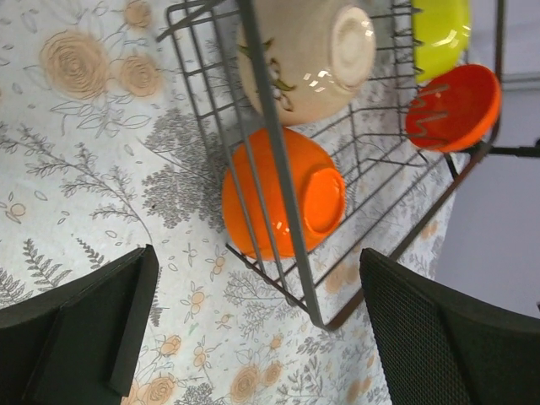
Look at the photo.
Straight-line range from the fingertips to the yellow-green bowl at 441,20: 34 cm.
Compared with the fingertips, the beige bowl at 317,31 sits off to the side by 4 cm right.
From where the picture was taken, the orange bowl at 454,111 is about 43 cm away.
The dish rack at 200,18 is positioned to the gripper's left.
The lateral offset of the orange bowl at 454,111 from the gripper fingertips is 23 cm right.
